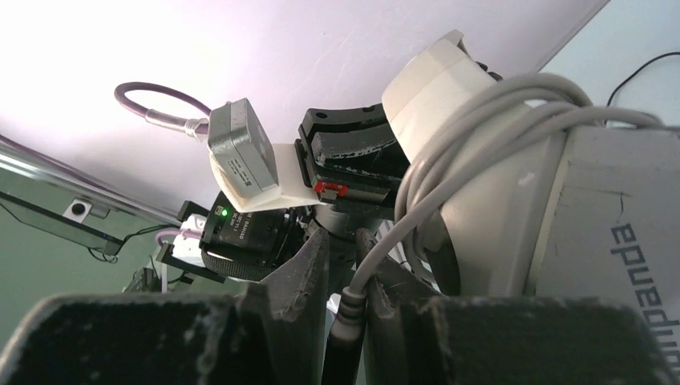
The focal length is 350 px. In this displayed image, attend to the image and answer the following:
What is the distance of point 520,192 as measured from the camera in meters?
0.095

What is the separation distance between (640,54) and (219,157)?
62.7cm

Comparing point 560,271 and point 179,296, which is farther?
point 560,271

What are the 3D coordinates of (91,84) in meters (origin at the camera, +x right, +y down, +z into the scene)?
(-0.446, -0.192, 0.604)

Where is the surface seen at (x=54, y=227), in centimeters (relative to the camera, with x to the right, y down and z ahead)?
(-56.9, 6.8, 67.2)

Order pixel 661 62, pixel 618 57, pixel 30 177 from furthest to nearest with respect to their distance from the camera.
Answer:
pixel 30 177
pixel 618 57
pixel 661 62

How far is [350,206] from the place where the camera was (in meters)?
0.210

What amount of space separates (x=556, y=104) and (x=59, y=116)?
0.796 metres

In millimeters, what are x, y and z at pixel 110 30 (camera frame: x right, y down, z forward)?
(-383, -267, 561)

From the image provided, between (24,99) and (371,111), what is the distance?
69.9 cm

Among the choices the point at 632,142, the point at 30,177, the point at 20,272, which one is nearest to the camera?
the point at 632,142

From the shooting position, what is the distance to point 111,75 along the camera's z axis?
23.70 inches

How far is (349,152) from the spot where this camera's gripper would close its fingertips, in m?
0.064

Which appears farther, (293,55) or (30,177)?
(30,177)

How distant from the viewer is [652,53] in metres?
0.491

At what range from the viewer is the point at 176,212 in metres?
0.797

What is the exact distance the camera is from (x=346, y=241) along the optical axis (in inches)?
9.66

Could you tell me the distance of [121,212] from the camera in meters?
0.760

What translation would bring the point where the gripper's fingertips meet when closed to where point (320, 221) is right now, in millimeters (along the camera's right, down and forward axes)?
(-15, 3, 96)

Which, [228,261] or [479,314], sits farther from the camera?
[228,261]

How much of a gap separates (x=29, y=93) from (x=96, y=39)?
164 millimetres

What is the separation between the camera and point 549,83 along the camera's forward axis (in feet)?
0.334

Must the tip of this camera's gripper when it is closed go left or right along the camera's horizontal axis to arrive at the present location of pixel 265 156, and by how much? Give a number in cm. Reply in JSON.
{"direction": "left", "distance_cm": 4.3}

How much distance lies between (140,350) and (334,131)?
197 mm

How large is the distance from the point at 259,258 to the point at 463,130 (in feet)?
0.642

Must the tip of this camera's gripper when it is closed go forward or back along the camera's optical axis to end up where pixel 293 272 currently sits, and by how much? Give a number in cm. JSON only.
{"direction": "back", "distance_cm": 5.6}

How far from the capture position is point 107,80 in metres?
0.605
